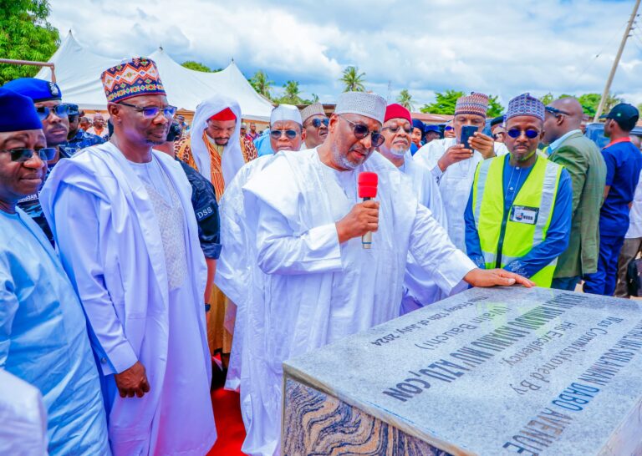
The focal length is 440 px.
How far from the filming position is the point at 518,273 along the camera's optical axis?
2777mm

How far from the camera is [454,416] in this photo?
3.27 ft

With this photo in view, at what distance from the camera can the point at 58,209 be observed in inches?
75.5

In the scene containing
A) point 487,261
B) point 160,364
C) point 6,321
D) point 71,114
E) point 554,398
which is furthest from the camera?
point 71,114

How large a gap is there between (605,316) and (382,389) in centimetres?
114

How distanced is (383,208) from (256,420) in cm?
145

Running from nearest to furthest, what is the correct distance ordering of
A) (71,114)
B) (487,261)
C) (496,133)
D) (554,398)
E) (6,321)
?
1. (554,398)
2. (6,321)
3. (487,261)
4. (71,114)
5. (496,133)

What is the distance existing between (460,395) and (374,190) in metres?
1.19

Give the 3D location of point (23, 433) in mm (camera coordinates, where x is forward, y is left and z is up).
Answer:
(482, 328, -228)

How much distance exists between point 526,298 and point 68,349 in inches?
73.1

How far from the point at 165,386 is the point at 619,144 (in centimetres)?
450

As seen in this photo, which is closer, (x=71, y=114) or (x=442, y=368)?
(x=442, y=368)

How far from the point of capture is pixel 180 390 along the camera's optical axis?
7.47 feet

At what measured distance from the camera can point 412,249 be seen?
2.52 m

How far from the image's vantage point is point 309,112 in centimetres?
483

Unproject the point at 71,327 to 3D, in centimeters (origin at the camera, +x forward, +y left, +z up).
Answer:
(161, 92, -37)

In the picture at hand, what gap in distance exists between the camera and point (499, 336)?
1.48 m

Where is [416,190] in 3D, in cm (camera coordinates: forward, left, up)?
(359, -79, 31)

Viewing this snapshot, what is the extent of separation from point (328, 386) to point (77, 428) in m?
1.07

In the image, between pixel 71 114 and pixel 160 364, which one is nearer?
pixel 160 364

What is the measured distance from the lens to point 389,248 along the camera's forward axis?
2363mm

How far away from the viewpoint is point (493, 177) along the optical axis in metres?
3.03

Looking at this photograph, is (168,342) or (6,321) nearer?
(6,321)
